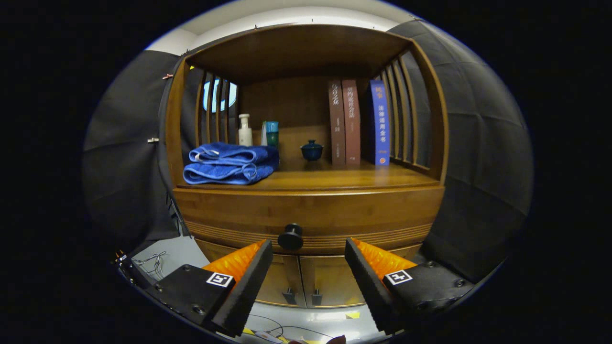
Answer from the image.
1. The dark round knob at pixel (290,236) or the white pump bottle at pixel (245,130), farther from camera?
The white pump bottle.
2. So how far away from us is the drawer at pixel (229,212) in this picture? Answer in cm.
24.4 centimeters.
3. distance from the white pump bottle at pixel (245,130) to the teal-capped container at pixel (271,133)? Answer in cm.
9.1 centimeters.
4. From where this photo was taken, how far away is the whole cabinet at pixel (306,210)? Answer in cm.
23.3 centimeters.
5. which of the teal-capped container at pixel (271,133) and the counter at pixel (334,179) does the camera see from farther away
The teal-capped container.
